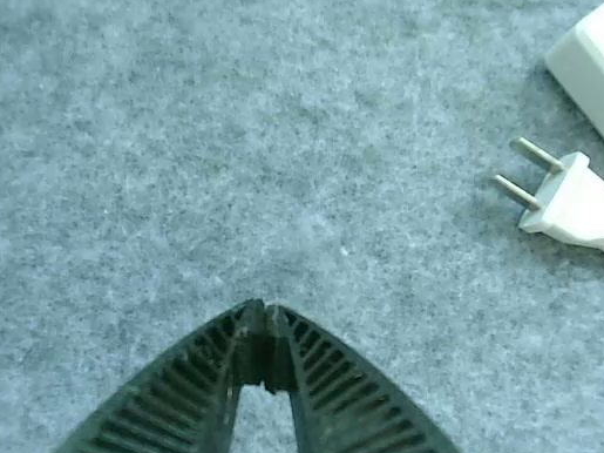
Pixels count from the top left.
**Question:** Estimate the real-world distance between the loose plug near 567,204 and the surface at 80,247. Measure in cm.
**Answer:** It comes to 13.2 cm.

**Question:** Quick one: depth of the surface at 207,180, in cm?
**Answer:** Looks like 15.0 cm.

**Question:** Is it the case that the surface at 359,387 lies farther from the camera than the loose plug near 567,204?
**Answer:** No

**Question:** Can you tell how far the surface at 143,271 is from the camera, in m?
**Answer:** Looks like 0.146 m.

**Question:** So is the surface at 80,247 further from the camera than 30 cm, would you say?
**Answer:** No

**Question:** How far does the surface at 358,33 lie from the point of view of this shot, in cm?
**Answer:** The surface at 358,33 sits about 16.0 cm away.

